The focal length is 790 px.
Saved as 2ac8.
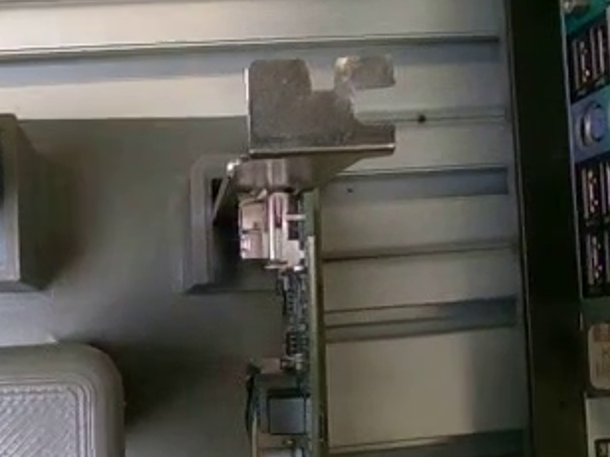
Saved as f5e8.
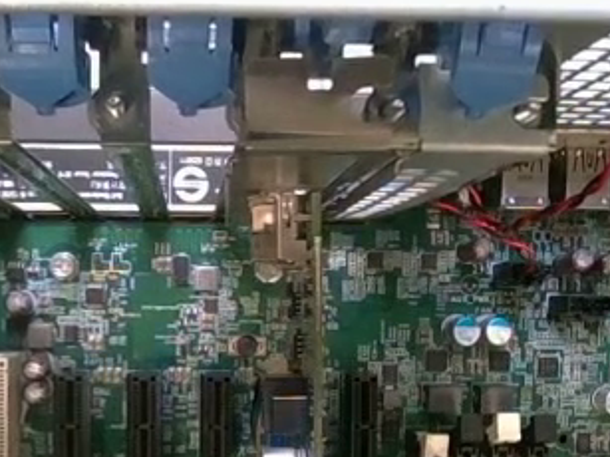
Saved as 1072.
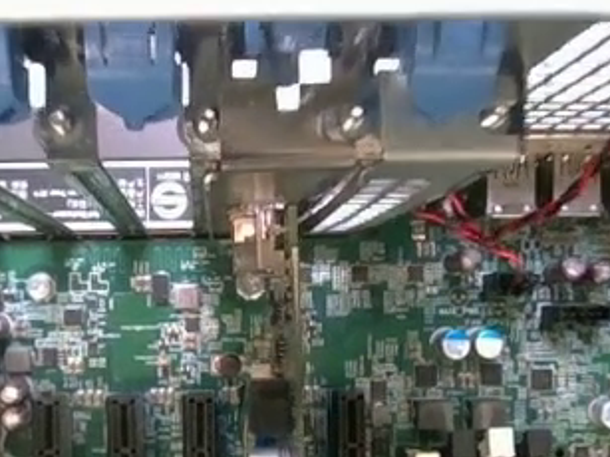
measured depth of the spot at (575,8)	7.5 cm
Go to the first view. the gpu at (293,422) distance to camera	14.3 cm
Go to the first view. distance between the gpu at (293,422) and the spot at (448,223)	11.4 cm
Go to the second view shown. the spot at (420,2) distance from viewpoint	7.9 cm
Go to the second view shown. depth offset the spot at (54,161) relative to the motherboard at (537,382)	-10.1 cm
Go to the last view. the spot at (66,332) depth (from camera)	21.1 cm
